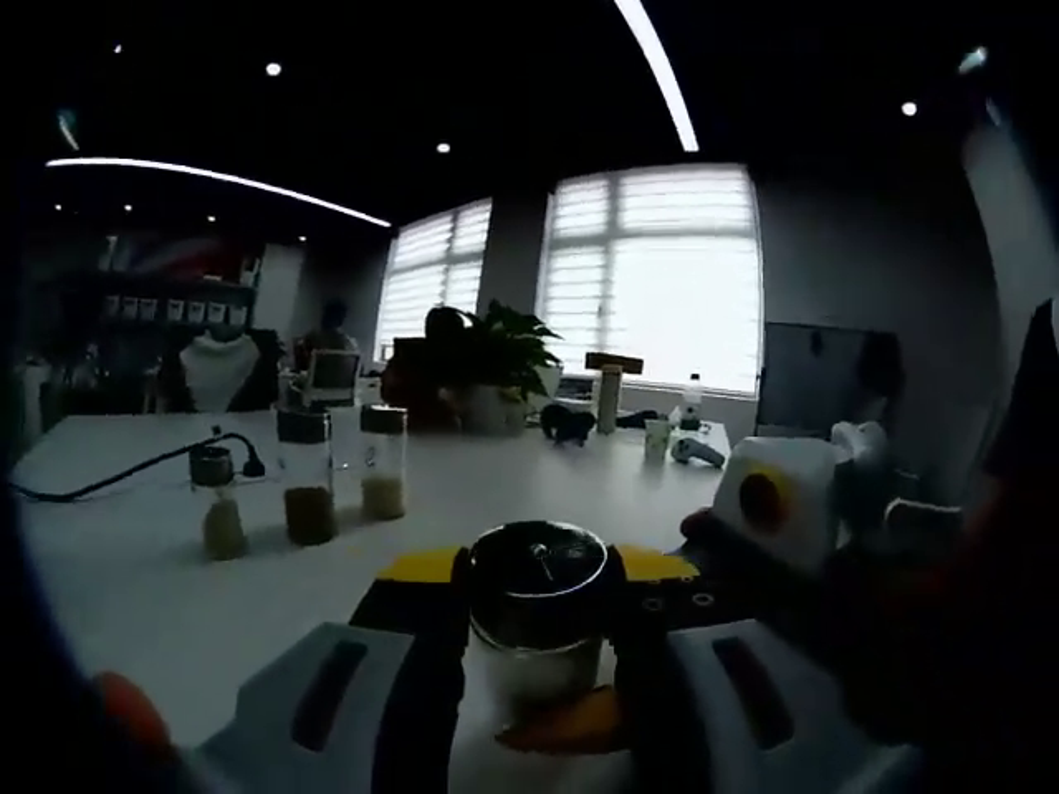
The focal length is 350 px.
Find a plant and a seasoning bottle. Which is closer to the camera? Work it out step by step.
Plant: at (502, 343), depth ≈ 91.1 cm
Seasoning bottle: at (303, 429), depth ≈ 24.5 cm
Comparison: 24.5 < 91.1
Closer to the camera: seasoning bottle
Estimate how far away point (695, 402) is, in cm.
104.1
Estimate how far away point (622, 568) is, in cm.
8.6
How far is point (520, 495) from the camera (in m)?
0.479
